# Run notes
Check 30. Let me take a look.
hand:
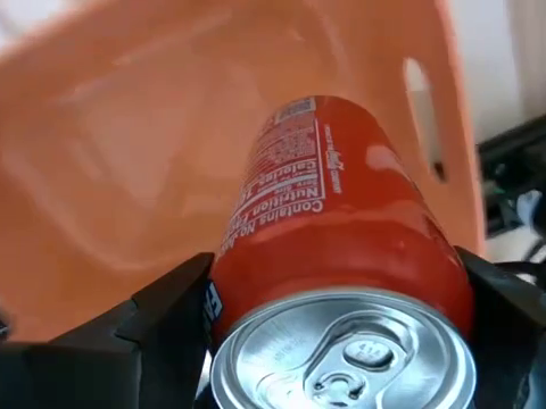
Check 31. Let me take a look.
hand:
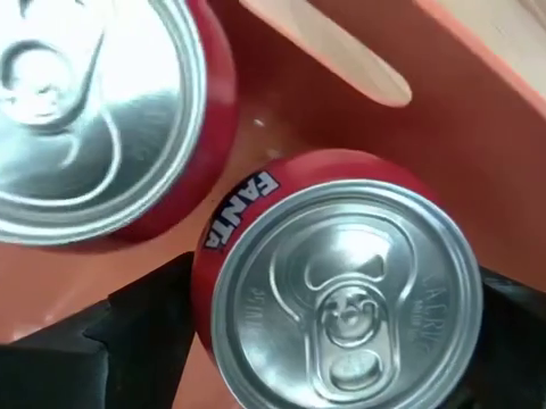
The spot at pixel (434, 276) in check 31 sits 75 mm from the camera.
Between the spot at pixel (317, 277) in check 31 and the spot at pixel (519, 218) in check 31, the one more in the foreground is the spot at pixel (317, 277) in check 31.
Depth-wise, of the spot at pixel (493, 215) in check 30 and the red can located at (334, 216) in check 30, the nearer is the red can located at (334, 216) in check 30.
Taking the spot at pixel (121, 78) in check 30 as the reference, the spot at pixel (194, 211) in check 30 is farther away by 47 mm.
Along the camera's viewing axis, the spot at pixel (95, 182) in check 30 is 274 mm out.
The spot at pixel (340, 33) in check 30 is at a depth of 224 mm.
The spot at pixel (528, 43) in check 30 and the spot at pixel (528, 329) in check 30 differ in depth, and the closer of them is the spot at pixel (528, 329) in check 30.
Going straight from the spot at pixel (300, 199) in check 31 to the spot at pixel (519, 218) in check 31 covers 64 mm.
